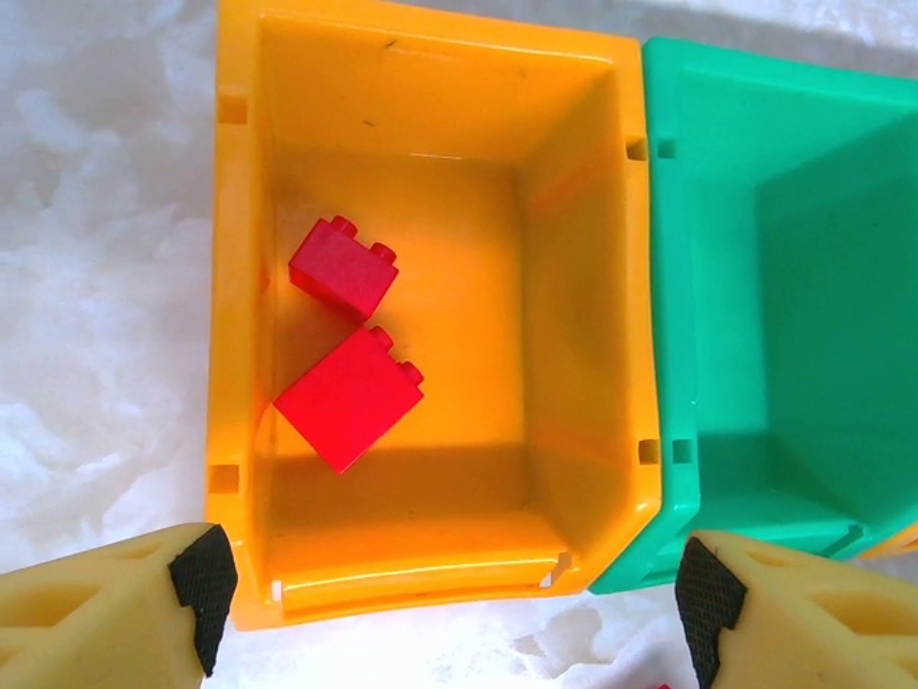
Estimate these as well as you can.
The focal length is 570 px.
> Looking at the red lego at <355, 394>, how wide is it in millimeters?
38 mm
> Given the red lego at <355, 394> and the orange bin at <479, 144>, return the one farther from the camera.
the orange bin
